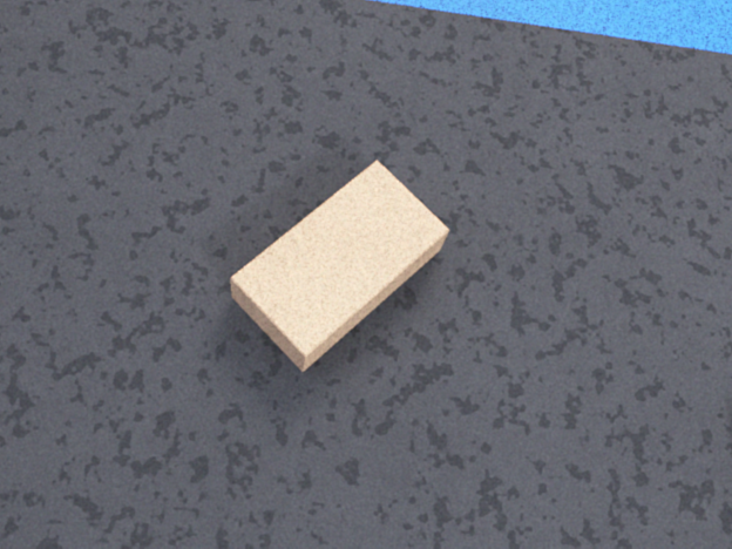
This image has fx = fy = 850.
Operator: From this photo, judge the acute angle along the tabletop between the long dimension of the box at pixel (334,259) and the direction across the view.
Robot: 44 degrees
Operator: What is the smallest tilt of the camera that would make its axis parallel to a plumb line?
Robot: 23 degrees
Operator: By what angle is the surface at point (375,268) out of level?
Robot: 0 degrees
